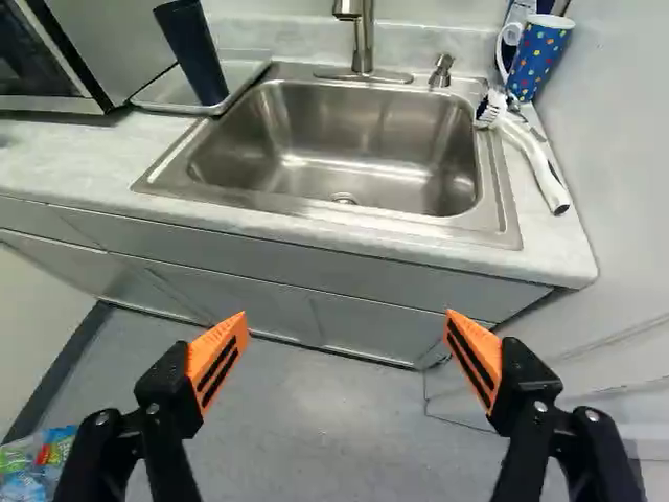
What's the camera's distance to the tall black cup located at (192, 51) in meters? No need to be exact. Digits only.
0.48
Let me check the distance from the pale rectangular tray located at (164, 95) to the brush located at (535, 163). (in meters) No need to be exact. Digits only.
0.84
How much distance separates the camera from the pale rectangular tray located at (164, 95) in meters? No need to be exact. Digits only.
0.62
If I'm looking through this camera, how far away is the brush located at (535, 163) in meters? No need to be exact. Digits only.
0.42
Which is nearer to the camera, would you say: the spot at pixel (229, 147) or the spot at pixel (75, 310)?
spot at pixel (229, 147)
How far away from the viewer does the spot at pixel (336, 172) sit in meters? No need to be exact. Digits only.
0.76
